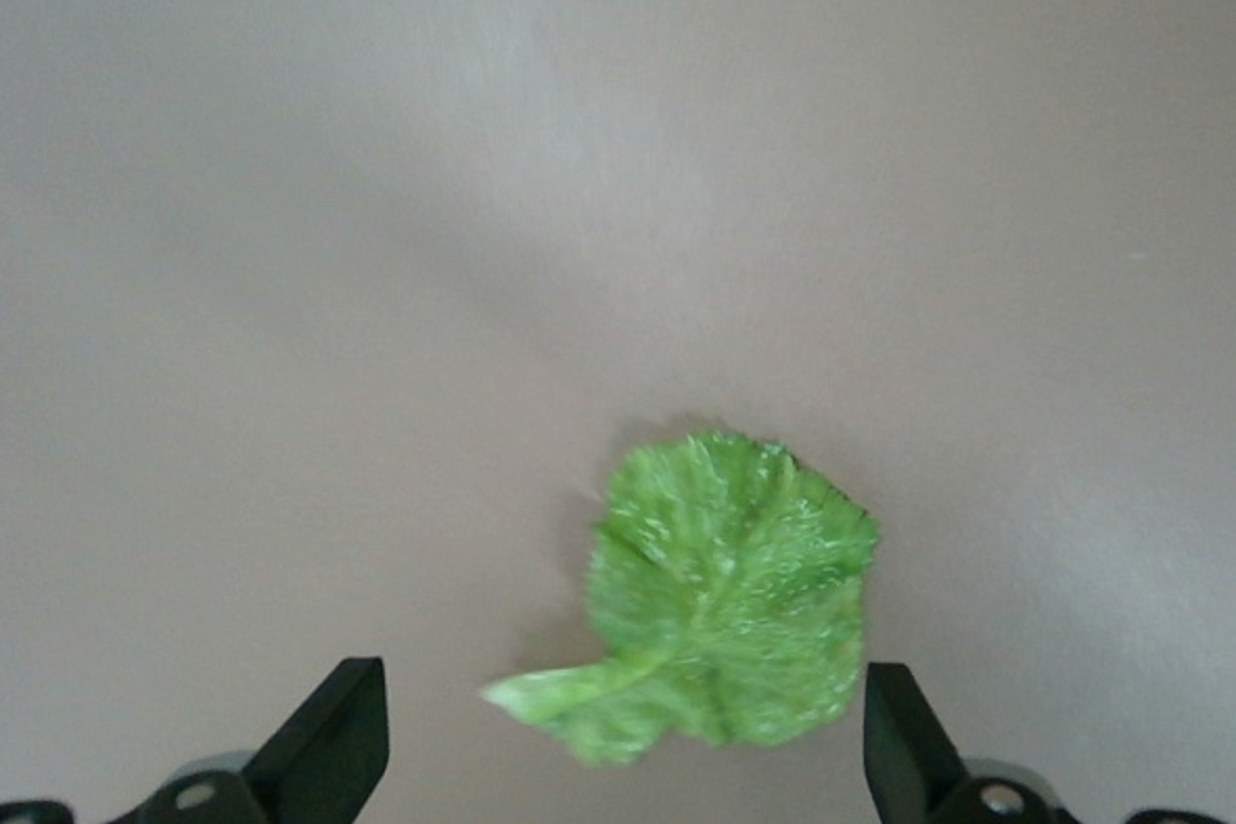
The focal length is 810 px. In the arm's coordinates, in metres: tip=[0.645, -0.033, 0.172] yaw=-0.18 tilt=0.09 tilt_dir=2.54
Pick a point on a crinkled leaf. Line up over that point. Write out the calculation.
Crinkled leaf: at (733, 553)
Where the gripper would land: (683, 533)
Offset right in the picture ≈ 0.020 m
Offset up in the picture ≈ -0.009 m
Picture right, in the arm's axes = (cos(yaw), sin(yaw)) = (cos(-0.18), sin(-0.18)) = (0.984, -0.179)
Picture up, in the arm's axes = (-sin(yaw), cos(yaw)) = (0.179, 0.984)
Move = offset right × picture right + offset up × picture up = 0.020 × (0.984, -0.179) + (-0.009) × (0.179, 0.984) = (0.018, -0.012) m
Target = tip + move = (0.645, -0.033) + (0.018, -0.012) = (0.663, -0.045) m
Length of the move = √(0.018² + (-0.012)²) = 0.022 m
Already lined up (within 0.02 m)? 0.022 ≥ 0.02, so no
